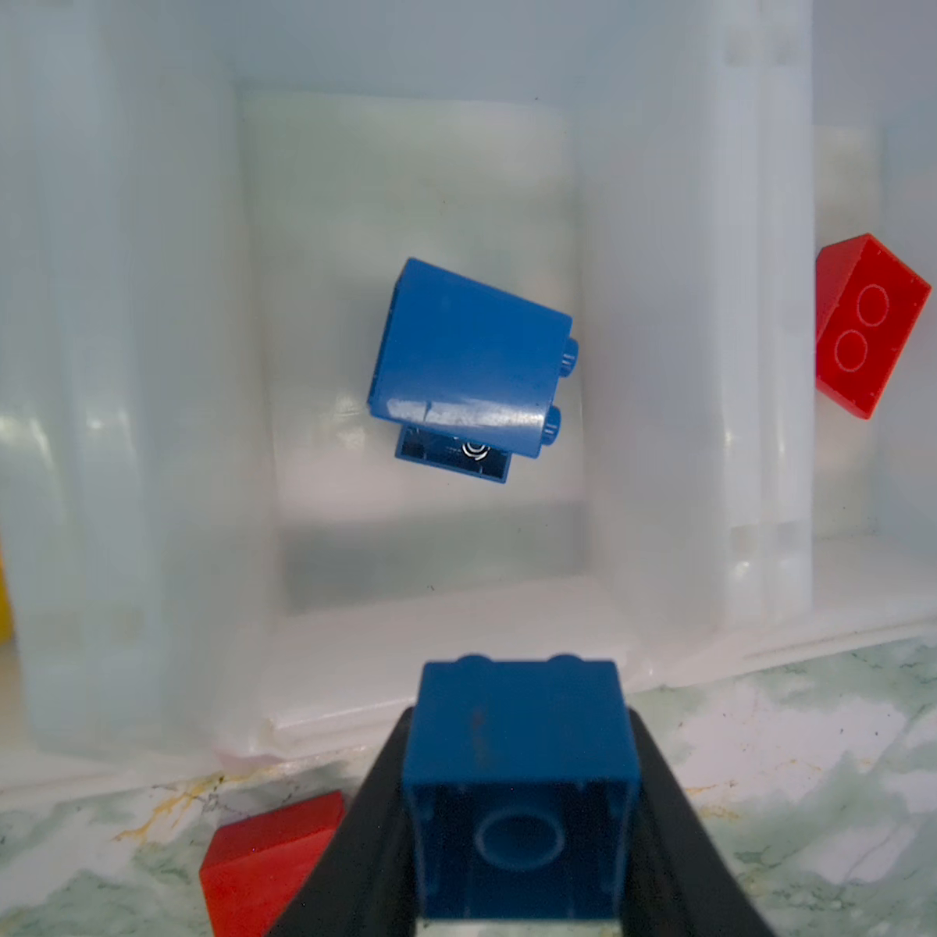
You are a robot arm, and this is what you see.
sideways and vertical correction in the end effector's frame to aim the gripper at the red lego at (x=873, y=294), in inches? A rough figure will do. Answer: Right by 5 in and up by 2 in
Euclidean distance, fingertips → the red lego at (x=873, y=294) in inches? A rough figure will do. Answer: Around 7 in
